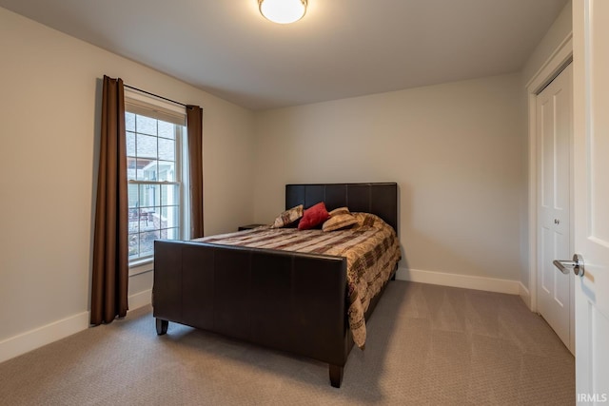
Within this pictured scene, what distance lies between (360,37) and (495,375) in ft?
8.67

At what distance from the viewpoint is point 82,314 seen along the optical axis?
2373mm

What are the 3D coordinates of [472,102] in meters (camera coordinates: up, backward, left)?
(1.18, -3.24, -1.96)

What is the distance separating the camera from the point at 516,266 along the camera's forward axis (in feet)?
10.2

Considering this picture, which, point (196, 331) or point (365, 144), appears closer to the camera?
point (196, 331)

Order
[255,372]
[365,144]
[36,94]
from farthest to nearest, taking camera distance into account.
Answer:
[365,144], [36,94], [255,372]

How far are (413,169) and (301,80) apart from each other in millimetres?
1778

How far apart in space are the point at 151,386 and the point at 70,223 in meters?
1.53

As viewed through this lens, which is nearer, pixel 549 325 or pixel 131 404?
pixel 131 404

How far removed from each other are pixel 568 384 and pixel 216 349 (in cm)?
225

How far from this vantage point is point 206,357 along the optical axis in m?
1.96

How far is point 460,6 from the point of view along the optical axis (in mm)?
1947

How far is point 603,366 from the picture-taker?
780 mm

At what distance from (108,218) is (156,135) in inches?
43.0

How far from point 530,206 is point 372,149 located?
1.82 meters

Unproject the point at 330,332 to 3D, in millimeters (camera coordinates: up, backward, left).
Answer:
(-758, -1623, -153)

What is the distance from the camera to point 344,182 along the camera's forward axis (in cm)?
392

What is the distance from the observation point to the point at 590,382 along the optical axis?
0.85 meters

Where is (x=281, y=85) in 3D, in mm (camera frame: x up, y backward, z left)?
(1434, -3367, 283)

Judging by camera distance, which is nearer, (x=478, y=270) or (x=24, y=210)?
(x=24, y=210)

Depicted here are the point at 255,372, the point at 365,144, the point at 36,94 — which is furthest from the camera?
the point at 365,144

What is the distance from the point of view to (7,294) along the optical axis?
1.97m

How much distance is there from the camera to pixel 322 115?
404 centimetres
